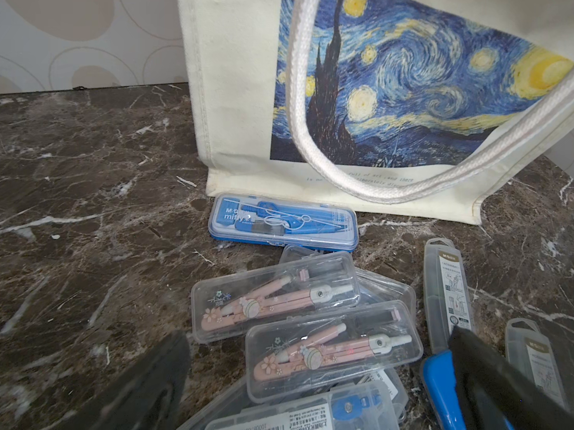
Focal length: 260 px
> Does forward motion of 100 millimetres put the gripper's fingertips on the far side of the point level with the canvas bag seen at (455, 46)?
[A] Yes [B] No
B
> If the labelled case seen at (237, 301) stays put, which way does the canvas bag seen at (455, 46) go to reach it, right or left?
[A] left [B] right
A
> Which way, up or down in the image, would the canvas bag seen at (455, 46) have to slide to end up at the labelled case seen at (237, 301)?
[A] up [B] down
B
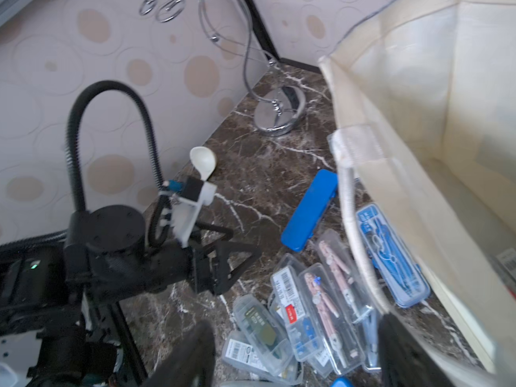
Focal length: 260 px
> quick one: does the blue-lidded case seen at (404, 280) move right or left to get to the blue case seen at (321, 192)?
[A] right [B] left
B
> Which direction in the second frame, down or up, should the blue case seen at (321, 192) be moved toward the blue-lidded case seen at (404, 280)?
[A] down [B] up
A
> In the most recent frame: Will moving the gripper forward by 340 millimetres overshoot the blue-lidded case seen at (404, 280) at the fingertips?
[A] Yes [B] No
A
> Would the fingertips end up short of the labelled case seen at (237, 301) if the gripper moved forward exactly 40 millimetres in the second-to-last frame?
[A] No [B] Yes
B
